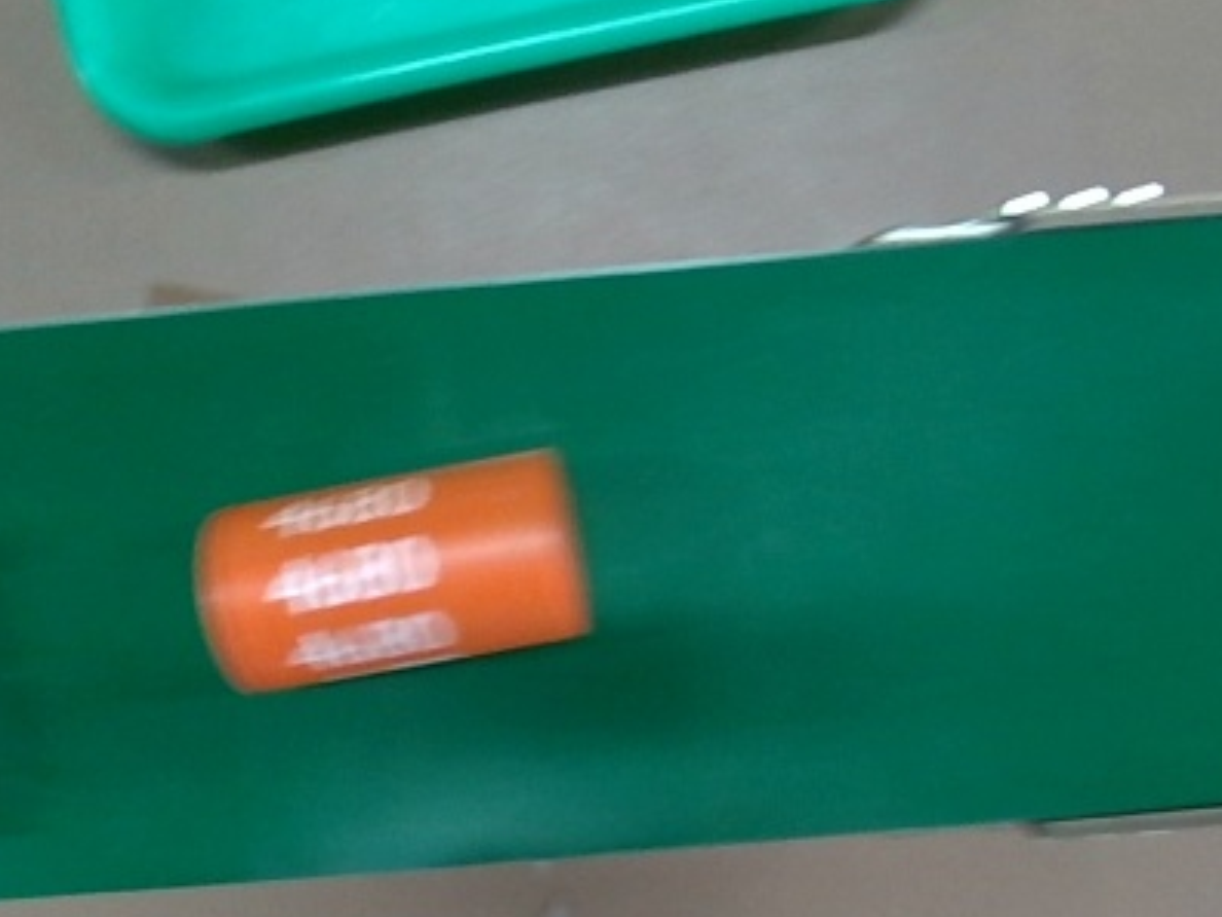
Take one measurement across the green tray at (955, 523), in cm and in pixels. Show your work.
Physical size ≈ 14.5 cm
Edges: (453, 289), (500, 858)
Size in the image = √((500 - 453)² + (858 - 289)²) = 571 px
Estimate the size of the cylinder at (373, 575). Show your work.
Physical size ≈ 8.4 cm
Edges: (198, 607), (578, 540)
Size in the image = √((578 - 198)² + (607 - 540)²) = 386 px
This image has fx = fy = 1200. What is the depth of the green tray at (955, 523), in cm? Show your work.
Distance = focal length · physical size / size in the image = 1200 · 14.5 / 571 = 30.5 cm
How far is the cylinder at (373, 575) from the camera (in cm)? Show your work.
Distance = focal length · physical size / size in the image = 1200 · 8.4 / 386 = 26.1 cm
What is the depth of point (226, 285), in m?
0.360
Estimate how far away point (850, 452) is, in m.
0.298
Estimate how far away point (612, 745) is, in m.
0.308
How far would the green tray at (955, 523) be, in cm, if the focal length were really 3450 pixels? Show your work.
Distance = focal length · physical size / size in the image = 3450 · 14.5 / 571 = 87.6 cm
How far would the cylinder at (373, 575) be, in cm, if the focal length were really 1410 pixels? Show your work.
Distance = focal length · physical size / size in the image = 1410 · 8.4 / 386 = 30.7 cm
